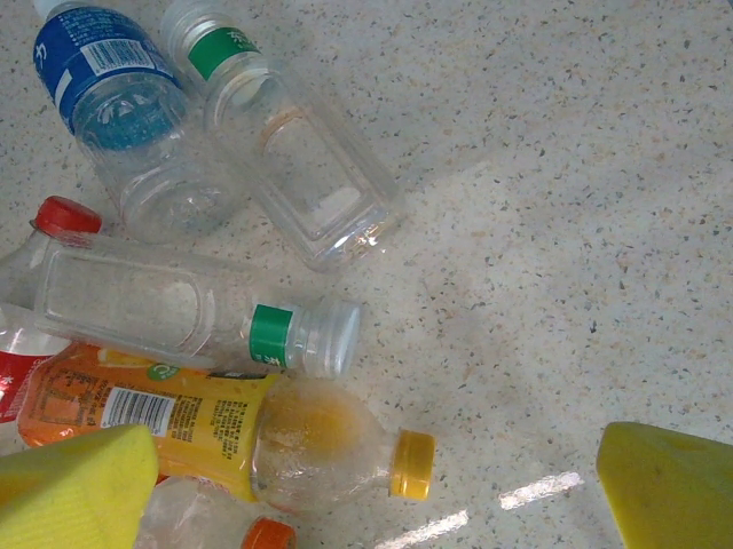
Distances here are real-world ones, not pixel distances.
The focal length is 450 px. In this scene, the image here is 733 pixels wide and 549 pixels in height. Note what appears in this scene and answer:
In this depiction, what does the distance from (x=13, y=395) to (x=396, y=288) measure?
0.221 metres

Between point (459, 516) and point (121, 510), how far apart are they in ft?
0.670

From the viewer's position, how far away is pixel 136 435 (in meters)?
0.087

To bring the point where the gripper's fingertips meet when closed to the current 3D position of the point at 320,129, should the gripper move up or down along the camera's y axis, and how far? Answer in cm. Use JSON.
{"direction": "up", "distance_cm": 10.4}

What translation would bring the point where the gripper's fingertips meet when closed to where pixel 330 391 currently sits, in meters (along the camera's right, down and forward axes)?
(-0.020, 0.021, 0.128)

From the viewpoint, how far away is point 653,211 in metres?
0.232

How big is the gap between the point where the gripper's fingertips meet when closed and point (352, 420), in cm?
12.3

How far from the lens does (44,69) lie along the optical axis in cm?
23.1

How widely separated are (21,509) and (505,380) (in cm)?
21.9

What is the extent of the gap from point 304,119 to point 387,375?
142 mm

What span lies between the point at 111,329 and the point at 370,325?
133 mm

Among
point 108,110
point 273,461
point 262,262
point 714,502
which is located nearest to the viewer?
point 714,502

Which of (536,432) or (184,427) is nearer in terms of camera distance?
(184,427)

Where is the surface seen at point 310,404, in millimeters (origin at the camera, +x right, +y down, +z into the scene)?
(-27, 59, 211)

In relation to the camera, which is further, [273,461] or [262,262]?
[262,262]

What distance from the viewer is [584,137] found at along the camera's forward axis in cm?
24.0

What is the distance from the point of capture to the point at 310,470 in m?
0.200

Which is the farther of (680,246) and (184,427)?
(680,246)

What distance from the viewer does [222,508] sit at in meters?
0.227

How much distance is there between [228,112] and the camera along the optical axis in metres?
0.217

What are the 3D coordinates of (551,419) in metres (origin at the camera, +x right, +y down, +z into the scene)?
(0.097, 0.074, 0.236)

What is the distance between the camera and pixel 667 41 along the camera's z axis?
23.5 centimetres

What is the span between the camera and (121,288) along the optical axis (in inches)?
8.59

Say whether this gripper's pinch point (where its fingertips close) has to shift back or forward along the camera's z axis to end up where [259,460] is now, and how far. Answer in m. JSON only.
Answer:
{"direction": "forward", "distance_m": 0.106}

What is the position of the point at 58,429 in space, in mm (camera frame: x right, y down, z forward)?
(-150, 73, 215)

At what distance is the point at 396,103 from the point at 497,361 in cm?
15.7

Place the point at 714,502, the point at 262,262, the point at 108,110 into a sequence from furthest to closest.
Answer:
the point at 262,262, the point at 108,110, the point at 714,502
